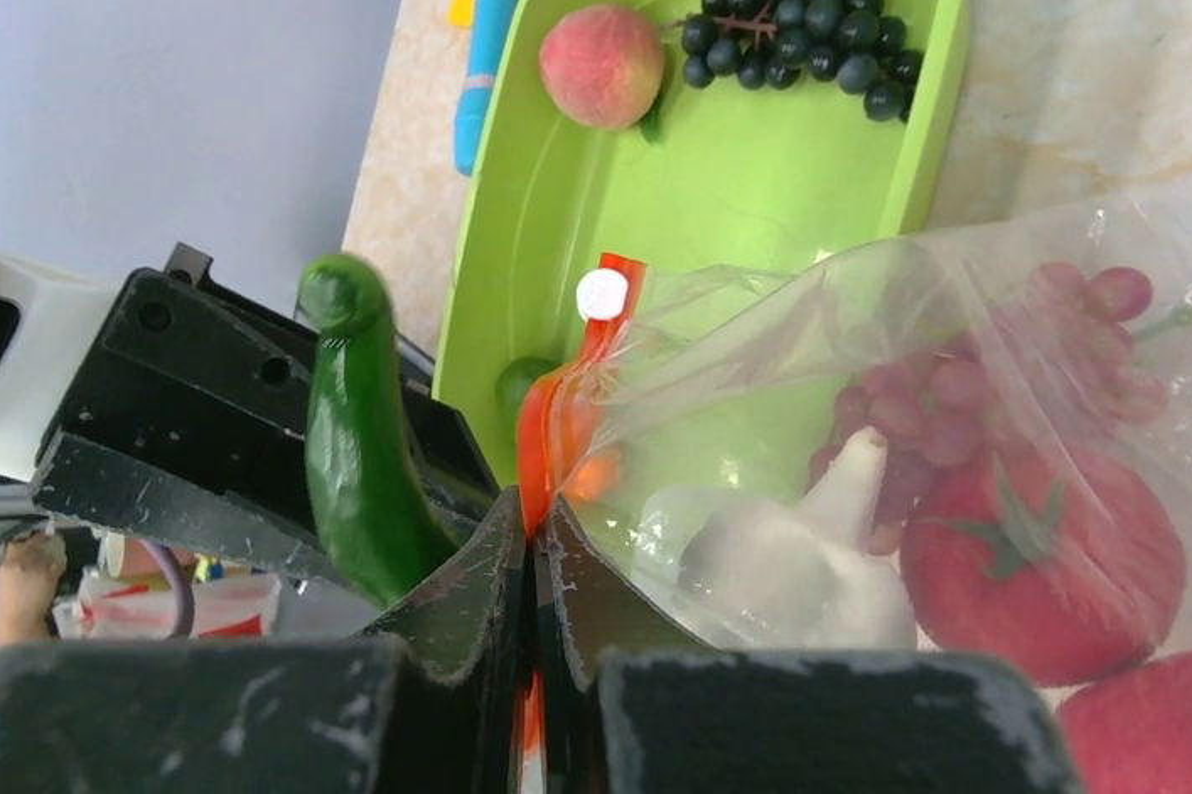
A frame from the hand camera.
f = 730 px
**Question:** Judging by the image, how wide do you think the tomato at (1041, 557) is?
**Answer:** Probably around 10.3 centimetres.

